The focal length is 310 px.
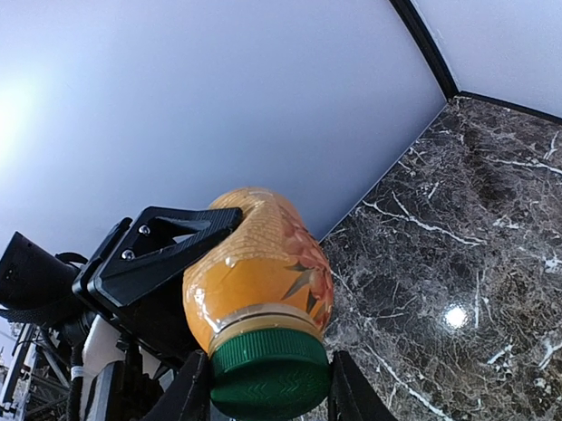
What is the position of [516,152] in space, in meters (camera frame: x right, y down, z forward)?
(0.421, -0.102, 0.439)

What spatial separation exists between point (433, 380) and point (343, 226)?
368 mm

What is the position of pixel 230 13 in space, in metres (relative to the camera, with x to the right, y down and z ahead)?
(-0.085, -0.343, 0.460)

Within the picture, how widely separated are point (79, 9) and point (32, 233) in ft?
1.441

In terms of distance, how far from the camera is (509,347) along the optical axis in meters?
0.300

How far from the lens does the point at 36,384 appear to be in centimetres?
226.0

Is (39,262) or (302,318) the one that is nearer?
(302,318)

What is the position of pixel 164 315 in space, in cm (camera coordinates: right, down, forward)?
(-6.7, 6.1, 16.3)

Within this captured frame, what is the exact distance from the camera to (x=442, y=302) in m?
0.407

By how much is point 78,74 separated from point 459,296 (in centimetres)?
70.3

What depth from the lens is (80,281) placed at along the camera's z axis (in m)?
0.144

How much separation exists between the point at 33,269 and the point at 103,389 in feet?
0.382

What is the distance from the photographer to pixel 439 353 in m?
0.366

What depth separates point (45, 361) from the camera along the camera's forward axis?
255.8 centimetres

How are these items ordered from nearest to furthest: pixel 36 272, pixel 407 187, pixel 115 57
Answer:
pixel 36 272 → pixel 115 57 → pixel 407 187

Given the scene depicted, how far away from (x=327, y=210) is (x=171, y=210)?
554 mm

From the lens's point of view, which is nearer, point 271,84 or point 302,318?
point 302,318

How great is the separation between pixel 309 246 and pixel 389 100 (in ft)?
2.007

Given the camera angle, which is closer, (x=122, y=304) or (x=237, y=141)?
(x=122, y=304)

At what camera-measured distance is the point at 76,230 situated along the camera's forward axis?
1.718ft

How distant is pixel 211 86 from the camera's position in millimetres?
507

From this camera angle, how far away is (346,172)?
2.200 feet

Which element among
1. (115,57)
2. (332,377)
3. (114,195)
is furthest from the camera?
(114,195)
